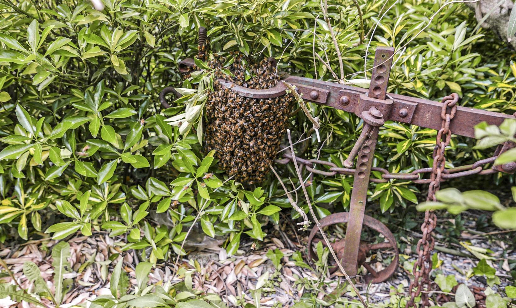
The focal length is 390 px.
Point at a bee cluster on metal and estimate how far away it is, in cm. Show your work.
Position in the image: (245, 118)
Opposite edges: (242, 54), (249, 184)
Span in the image = √((249 - 242)² + (184 - 54)²) = 130 px
True span ≈ 33.2 cm
Depth = focal length × true span / span in the image = 390 × 33.2 / 130 = 99.6 cm
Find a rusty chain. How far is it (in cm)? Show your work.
Position in the image: (414, 178)
Opposite edges: (413, 306), (442, 99)
Span in the image = √((442 - 413)² + (306 - 99)²) = 209 px
True span ≈ 48.8 cm
Depth = focal length × true span / span in the image = 390 × 48.8 / 209 = 91.1 cm
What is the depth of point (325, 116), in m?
1.192
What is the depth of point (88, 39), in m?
0.947
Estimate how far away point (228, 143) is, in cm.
103.1
